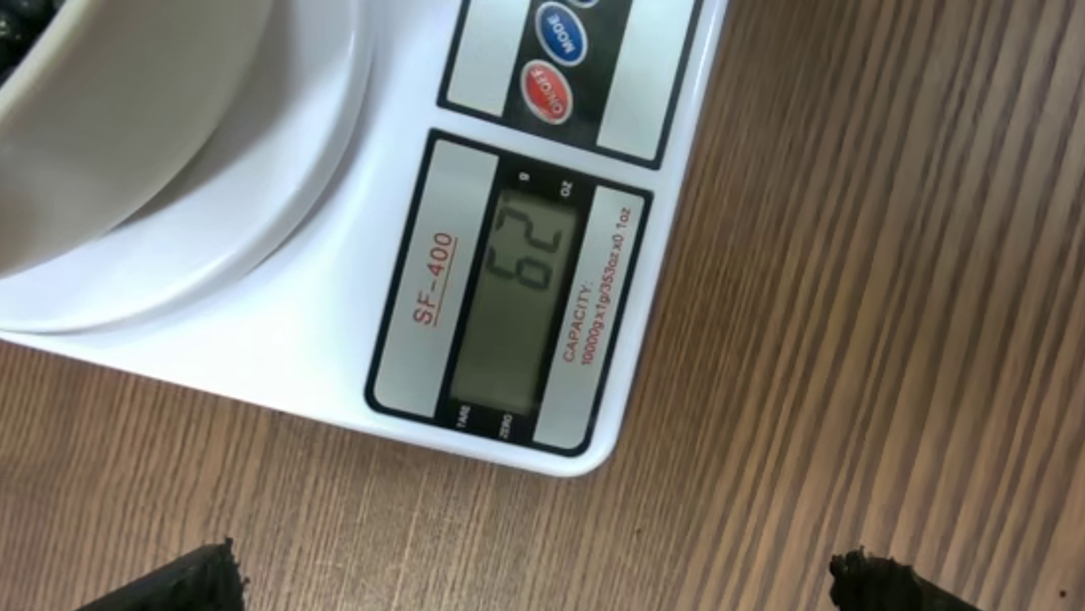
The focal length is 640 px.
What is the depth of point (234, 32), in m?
0.093
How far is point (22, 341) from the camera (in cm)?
14.8
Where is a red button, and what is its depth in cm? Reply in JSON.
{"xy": [546, 89], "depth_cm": 15.2}
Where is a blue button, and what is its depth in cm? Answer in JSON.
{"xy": [560, 28], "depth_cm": 15.2}
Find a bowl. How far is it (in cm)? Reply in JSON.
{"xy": [103, 115], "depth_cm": 8.1}
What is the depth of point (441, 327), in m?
0.153
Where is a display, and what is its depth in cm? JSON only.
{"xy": [516, 305], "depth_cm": 15.4}
